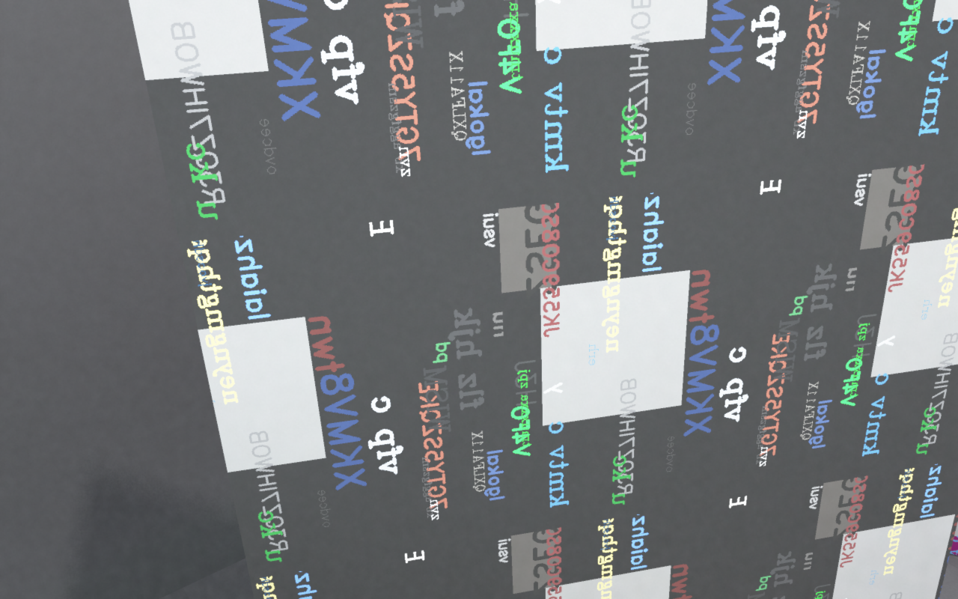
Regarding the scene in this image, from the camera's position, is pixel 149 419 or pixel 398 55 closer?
pixel 398 55

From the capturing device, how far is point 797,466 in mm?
209

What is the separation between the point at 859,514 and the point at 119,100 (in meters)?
0.296

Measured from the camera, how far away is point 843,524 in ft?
0.722

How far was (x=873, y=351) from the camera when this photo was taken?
198 millimetres

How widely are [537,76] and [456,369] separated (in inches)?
2.52

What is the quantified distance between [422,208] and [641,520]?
0.100 meters

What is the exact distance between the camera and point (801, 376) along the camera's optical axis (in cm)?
19.7

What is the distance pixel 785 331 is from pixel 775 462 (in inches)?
1.47

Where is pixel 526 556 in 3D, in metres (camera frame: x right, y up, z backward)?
(0.012, -0.064, -0.203)

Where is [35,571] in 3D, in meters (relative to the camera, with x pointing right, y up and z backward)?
(-0.194, -0.119, -0.358)

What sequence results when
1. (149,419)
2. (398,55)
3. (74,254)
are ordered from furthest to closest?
(149,419)
(74,254)
(398,55)

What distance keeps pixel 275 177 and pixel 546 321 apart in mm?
65

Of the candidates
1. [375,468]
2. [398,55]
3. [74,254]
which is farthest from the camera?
[74,254]

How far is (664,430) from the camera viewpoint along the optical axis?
19.6 centimetres

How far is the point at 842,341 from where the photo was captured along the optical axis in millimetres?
195

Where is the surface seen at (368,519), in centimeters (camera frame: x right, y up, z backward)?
(-2.6, -5.1, -19.0)

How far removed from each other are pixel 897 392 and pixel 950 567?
0.152 meters

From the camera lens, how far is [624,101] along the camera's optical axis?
0.530 ft

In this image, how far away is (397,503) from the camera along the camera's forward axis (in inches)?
7.46

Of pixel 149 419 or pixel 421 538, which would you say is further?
pixel 149 419

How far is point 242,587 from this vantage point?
1.048 ft
